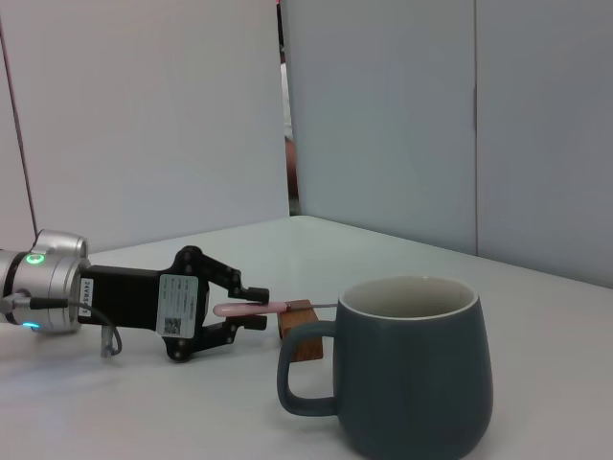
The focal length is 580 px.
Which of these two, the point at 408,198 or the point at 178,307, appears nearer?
the point at 178,307

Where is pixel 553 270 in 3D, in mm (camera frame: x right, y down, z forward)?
(259, 42, 630)

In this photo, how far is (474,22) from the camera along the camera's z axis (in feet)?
2.148

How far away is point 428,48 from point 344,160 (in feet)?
0.787

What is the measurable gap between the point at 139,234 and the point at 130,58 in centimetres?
25.7

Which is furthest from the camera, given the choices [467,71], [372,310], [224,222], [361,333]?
[224,222]

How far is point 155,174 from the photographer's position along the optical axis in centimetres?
88.6

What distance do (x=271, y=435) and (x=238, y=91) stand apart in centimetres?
67.9

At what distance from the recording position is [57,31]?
2.558 feet

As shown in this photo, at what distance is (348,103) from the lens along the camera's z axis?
87.2 cm

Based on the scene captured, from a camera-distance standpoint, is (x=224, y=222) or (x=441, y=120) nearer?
(x=441, y=120)

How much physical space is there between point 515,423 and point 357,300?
4.81 inches

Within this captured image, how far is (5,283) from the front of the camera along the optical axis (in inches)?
17.43

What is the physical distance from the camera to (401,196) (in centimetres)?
81.2

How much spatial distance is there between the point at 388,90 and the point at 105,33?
1.309ft

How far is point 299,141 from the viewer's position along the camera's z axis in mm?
1004

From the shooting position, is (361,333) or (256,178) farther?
(256,178)

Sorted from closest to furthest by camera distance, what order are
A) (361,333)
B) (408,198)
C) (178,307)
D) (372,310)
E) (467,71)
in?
(361,333), (372,310), (178,307), (467,71), (408,198)

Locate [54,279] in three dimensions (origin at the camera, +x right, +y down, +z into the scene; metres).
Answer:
(-0.198, 0.037, 0.448)

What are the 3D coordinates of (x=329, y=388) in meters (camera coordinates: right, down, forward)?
(0.012, 0.111, 0.410)

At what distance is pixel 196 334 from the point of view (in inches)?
18.22

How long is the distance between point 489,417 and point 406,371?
0.065 metres

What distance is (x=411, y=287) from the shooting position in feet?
1.207
